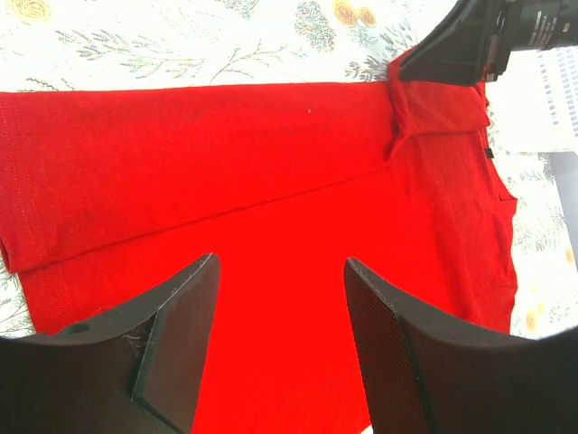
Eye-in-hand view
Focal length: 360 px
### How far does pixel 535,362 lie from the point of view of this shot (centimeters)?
4.1

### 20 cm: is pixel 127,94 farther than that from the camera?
Yes.

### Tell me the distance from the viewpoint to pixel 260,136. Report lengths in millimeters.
315

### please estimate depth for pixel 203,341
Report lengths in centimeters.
12.4

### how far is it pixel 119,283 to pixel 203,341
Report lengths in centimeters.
14.1

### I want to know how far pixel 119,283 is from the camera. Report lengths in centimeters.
23.8

